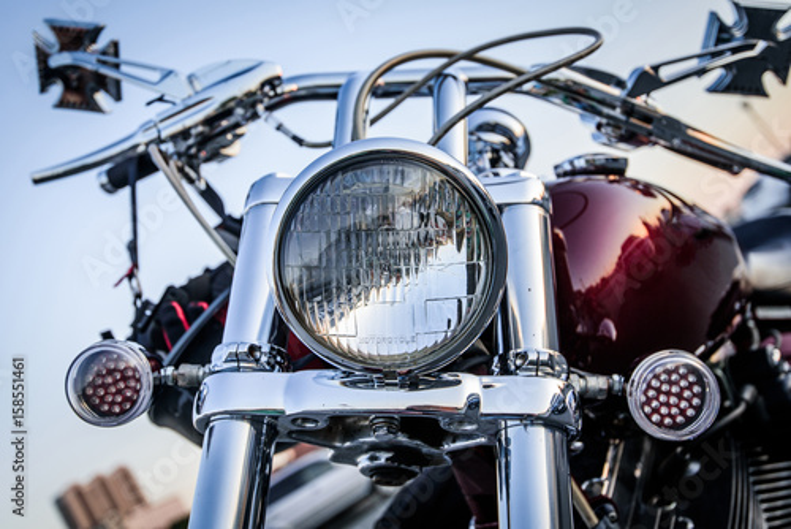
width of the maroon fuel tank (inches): 10
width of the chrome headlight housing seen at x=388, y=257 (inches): 8
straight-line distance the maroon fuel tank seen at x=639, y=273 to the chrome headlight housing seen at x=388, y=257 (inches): 19
